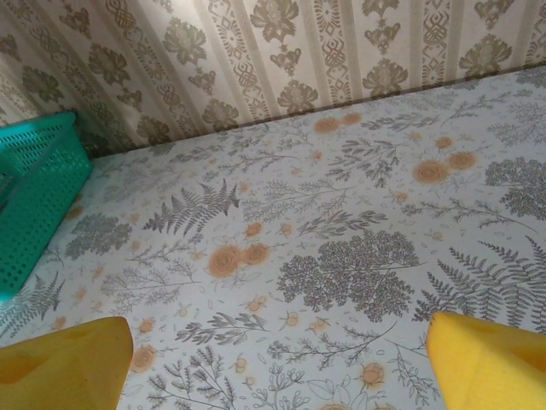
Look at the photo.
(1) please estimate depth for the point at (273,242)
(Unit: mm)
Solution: 420 mm
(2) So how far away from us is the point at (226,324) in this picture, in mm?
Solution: 369 mm
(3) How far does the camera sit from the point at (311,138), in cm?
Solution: 52.0 cm
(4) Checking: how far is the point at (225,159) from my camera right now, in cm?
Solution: 55.1 cm
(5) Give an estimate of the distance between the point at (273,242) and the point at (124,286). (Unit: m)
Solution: 0.211 m
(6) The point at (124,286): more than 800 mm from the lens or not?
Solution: no
